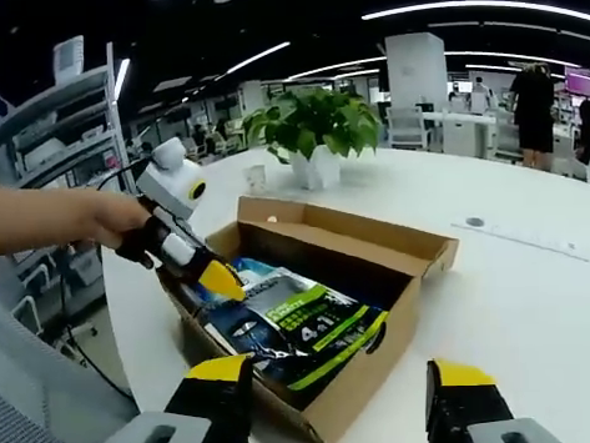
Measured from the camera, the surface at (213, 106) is 589.2 centimetres away.
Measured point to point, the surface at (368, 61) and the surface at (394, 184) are 578.7 centimetres apart.
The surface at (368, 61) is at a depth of 506.9 centimetres.
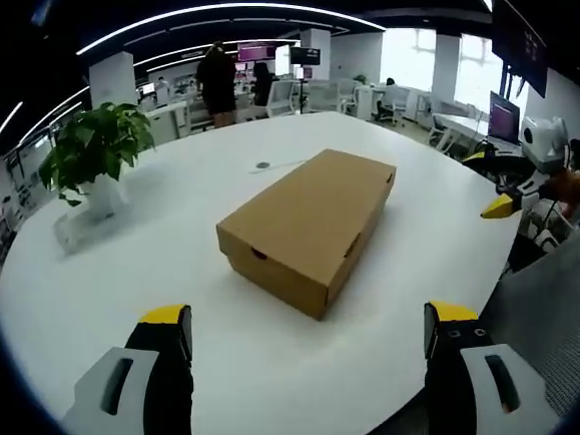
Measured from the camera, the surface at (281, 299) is 26.2 centimetres away.
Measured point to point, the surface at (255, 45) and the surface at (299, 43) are 413.9 centimetres apart.
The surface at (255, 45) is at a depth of 248.5 centimetres.
